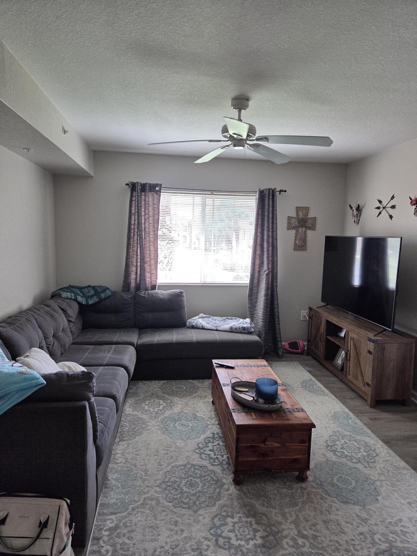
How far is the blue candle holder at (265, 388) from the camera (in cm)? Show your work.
Endpoints: (267, 377), (267, 403)
Real size: about 17.7 cm
Size in the image = 403 - 377 = 26 px
Focal length: about 370 px
Depth = focal length * real size / size in the image = 370 * 17.7 / 26 = 251.9 cm
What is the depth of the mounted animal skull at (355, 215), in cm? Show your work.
Endpoints: (351, 204), (356, 225)
Real size: about 25.6 cm
Size in the image = sqrt((356 - 351)^2 + (225 - 204)^2) = 22 px
Depth = focal length * real size / size in the image = 370 * 25.6 / 22 = 430.5 cm
